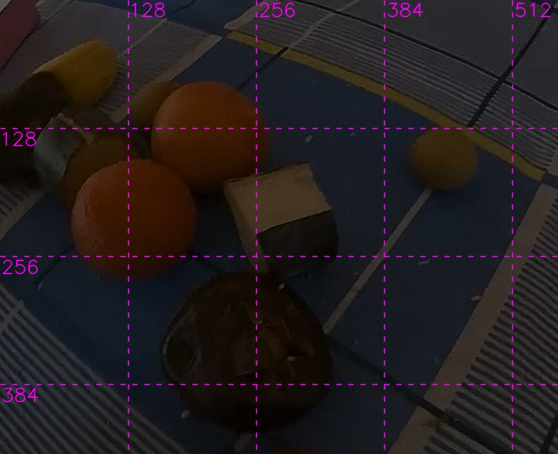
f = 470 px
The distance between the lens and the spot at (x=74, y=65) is 196 mm.
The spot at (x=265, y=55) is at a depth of 221 mm.
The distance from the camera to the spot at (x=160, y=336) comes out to 142 mm.
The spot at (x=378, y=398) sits 127 mm from the camera.
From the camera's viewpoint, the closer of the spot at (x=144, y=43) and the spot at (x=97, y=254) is the spot at (x=97, y=254).
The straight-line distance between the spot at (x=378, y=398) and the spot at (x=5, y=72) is 276 mm.
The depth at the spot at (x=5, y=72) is 245 mm.
